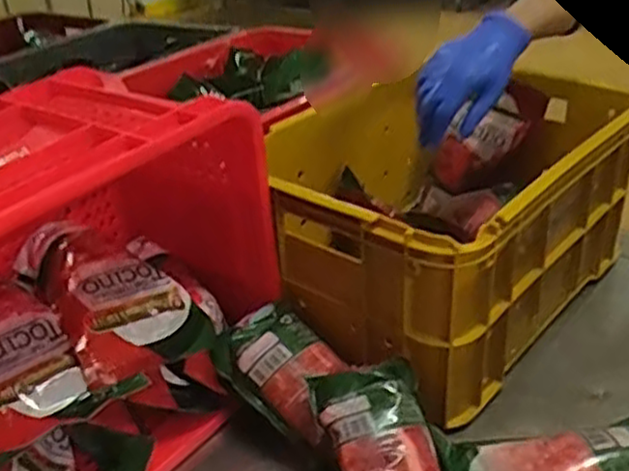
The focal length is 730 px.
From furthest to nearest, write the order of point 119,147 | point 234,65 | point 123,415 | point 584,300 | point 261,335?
1. point 234,65
2. point 584,300
3. point 261,335
4. point 123,415
5. point 119,147

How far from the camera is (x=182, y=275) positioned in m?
0.912

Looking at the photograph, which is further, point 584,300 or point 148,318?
point 584,300

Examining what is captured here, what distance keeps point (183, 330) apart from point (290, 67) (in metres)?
0.716

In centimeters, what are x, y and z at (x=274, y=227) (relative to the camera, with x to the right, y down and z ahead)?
(-4.5, -0.9, 83.1)

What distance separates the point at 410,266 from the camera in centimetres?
71.2

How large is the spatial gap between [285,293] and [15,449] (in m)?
0.344

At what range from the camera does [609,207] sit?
0.964 meters

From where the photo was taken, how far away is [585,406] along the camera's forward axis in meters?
0.835

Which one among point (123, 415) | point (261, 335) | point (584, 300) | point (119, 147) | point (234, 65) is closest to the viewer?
point (119, 147)

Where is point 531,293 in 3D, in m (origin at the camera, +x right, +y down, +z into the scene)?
(0.252, 0.068, 0.852)

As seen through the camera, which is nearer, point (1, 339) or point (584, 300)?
point (1, 339)

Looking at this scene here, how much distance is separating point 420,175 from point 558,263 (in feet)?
1.242

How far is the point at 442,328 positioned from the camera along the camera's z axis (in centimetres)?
74.0

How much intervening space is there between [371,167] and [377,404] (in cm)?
51.4

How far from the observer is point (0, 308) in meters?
0.712

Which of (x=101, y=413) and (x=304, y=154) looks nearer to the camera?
(x=101, y=413)

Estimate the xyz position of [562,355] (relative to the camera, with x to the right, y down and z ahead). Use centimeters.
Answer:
(30.1, 14.6, 89.1)

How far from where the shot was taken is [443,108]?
0.856m

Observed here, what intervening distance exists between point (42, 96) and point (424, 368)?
0.539 meters

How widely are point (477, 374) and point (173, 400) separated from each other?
0.326m

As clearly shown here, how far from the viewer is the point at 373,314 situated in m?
0.787

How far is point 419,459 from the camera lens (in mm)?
664
